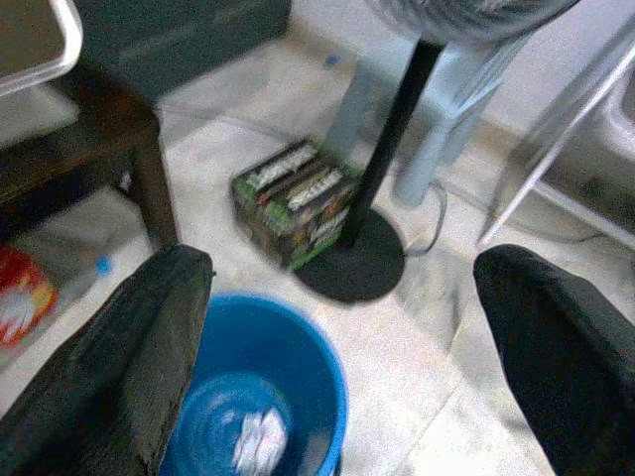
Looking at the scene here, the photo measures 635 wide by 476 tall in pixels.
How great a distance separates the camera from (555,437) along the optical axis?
0.237 ft

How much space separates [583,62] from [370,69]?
54.4 cm

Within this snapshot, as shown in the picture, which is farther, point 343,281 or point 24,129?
point 343,281

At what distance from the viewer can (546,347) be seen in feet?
0.241

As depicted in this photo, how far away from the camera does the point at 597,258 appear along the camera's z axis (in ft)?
3.351

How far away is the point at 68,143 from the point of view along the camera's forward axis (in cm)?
41.0

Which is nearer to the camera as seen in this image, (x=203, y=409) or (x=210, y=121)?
(x=203, y=409)

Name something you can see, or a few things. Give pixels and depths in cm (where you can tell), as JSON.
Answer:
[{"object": "bucket", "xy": [289, 348]}, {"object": "wad", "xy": [258, 442], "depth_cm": 64.1}]

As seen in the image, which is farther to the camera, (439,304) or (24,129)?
(439,304)

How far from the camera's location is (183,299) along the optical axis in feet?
0.261

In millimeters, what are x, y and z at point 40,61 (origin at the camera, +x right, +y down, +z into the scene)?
(-220, -137, 321)

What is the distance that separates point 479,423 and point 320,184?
0.541 metres

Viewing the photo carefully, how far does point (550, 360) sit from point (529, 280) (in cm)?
1.5

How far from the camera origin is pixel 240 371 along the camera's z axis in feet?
2.277

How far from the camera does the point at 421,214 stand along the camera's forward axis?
101.4 centimetres

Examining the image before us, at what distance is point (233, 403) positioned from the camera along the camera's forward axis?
2.240 feet

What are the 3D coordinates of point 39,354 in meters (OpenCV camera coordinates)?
(-0.481, 0.208, 0.698)

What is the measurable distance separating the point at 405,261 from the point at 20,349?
29.54 inches
